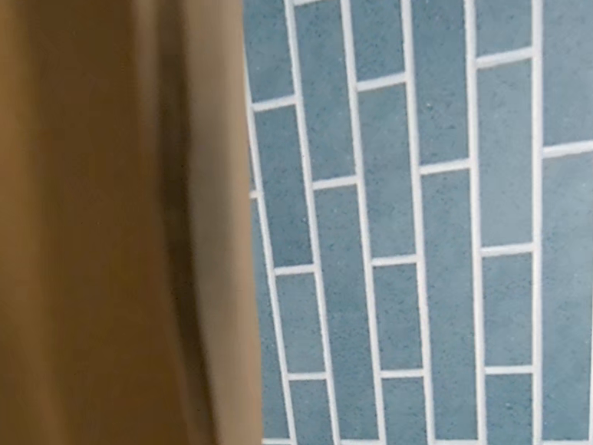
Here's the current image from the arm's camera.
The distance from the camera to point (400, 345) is 43.7 cm.
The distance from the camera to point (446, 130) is 40.9 cm.
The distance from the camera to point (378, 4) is 40.8 cm.
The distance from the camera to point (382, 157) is 42.1 cm.
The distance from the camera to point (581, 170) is 39.6 cm.
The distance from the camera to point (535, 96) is 39.6 cm.
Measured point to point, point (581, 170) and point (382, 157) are 13.6 cm apart.
